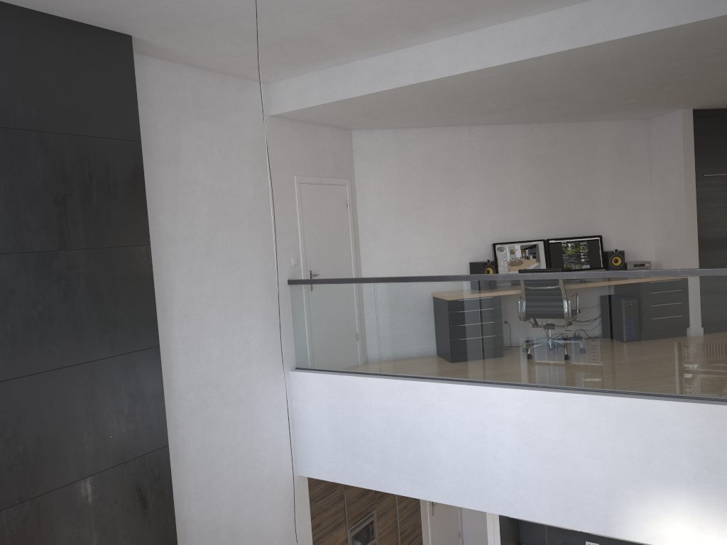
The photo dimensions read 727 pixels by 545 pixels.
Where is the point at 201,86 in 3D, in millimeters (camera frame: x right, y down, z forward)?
(-1379, -1586, 5377)

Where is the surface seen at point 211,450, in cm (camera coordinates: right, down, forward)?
(-129, 151, 536)

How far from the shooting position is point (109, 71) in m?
4.28

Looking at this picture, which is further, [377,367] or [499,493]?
[377,367]

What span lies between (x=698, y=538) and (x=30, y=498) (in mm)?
4333

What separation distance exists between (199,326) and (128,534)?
1.68 meters

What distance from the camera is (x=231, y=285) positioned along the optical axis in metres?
5.60

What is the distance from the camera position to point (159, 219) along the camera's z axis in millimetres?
4971

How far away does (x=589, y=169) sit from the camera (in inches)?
309

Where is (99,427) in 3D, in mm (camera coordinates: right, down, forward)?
(-1738, 1019, 4137)

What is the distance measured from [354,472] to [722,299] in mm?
3441

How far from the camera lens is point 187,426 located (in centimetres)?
515

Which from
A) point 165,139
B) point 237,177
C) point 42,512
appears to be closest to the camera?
point 42,512

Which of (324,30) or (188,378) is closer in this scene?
(324,30)

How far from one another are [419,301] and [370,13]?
237cm

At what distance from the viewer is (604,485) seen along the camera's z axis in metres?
4.62

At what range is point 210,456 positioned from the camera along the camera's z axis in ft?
17.5

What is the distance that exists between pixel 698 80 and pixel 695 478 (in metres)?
3.66

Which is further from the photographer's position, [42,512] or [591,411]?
[591,411]

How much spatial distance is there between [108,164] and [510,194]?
488cm

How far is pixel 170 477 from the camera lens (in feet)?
15.1

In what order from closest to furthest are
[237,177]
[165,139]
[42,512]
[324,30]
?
[42,512] < [324,30] < [165,139] < [237,177]

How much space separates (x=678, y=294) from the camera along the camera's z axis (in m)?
4.33
